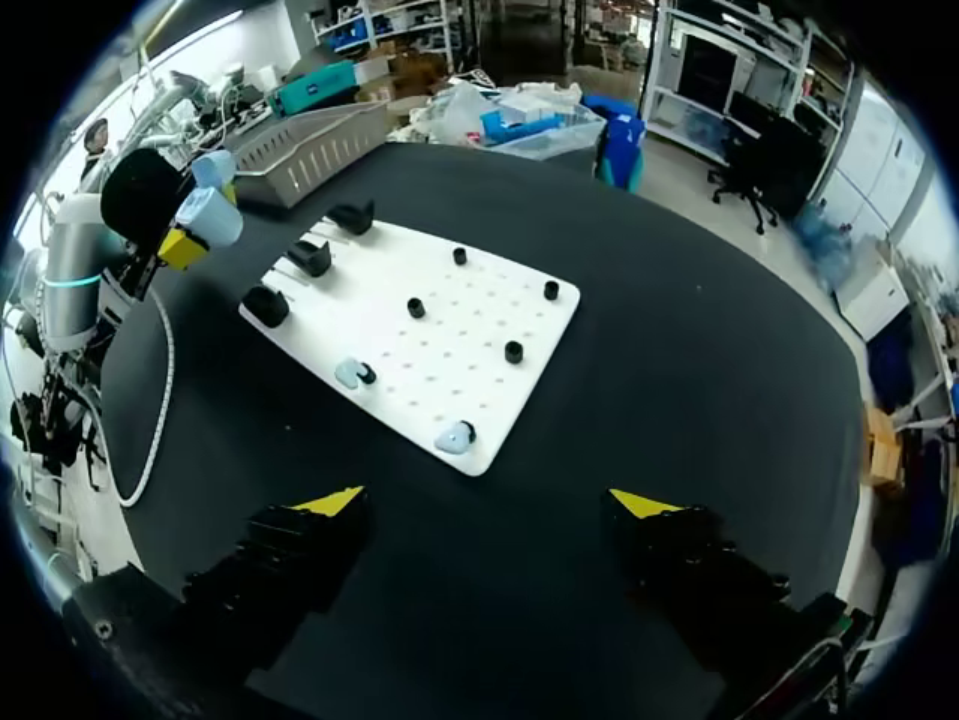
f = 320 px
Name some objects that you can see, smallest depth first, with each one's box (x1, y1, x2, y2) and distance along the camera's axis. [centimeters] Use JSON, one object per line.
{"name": "light blue plastic part", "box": [435, 422, 474, 454], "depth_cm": 15.3}
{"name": "light blue plastic part", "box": [334, 357, 367, 390], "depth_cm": 17.5}
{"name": "white pegboard", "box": [240, 222, 580, 476], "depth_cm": 22.0}
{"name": "gray plastic basket", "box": [234, 102, 388, 208], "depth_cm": 29.3}
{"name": "clear plastic bin", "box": [487, 106, 605, 160], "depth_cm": 51.8}

